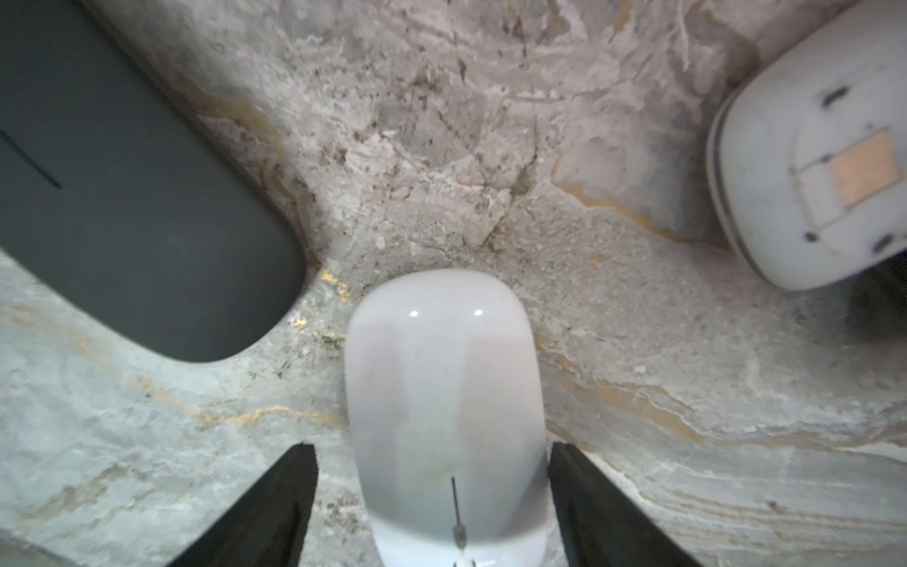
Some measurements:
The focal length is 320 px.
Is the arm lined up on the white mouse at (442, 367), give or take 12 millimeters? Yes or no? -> no
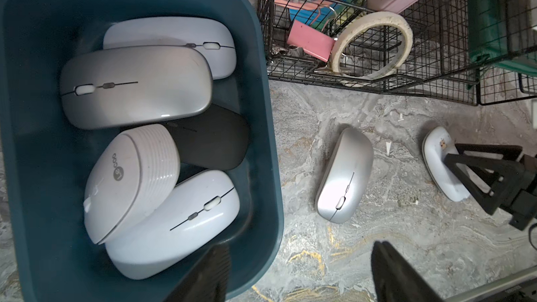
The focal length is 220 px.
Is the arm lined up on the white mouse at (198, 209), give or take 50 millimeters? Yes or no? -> no
